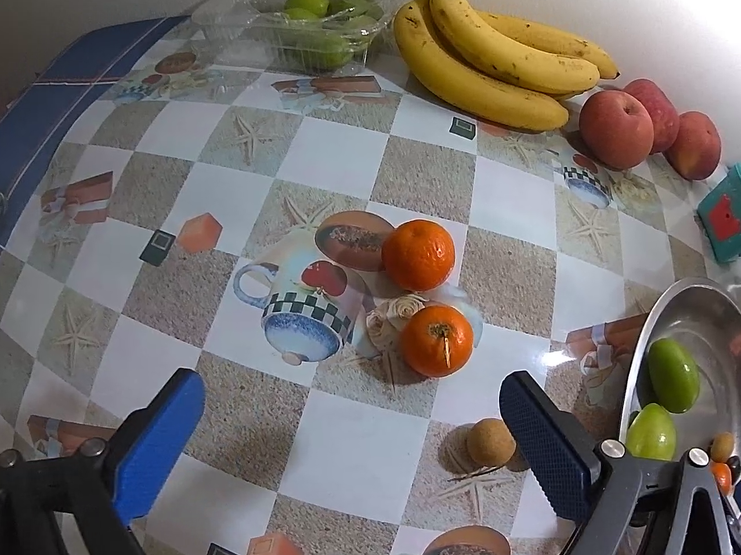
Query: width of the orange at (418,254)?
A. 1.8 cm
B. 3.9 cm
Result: B.
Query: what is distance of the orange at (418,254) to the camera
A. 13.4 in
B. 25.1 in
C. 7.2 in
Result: C.
